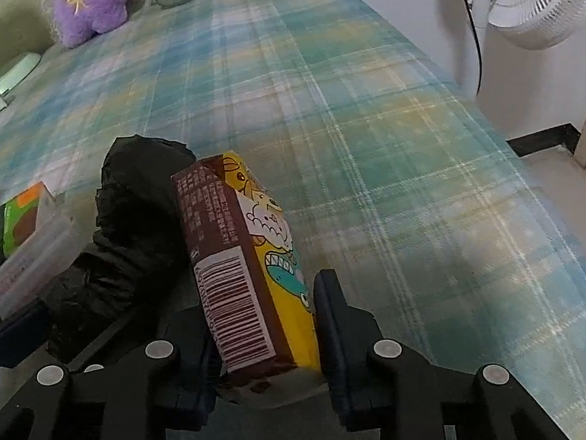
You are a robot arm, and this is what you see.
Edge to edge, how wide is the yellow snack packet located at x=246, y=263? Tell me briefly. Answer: The width across the yellow snack packet located at x=246, y=263 works out to 2.7 centimetres.
